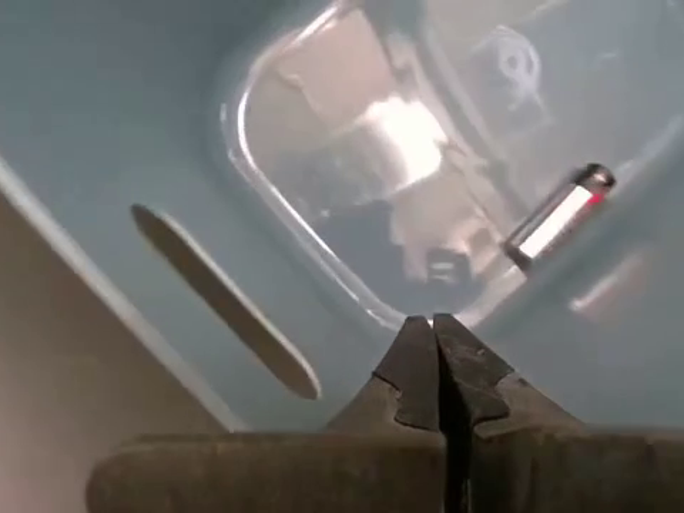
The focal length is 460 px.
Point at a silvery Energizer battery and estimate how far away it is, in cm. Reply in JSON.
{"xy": [580, 193], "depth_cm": 20.8}
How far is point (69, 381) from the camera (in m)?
0.20
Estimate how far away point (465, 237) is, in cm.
21.1
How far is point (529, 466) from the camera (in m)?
0.05
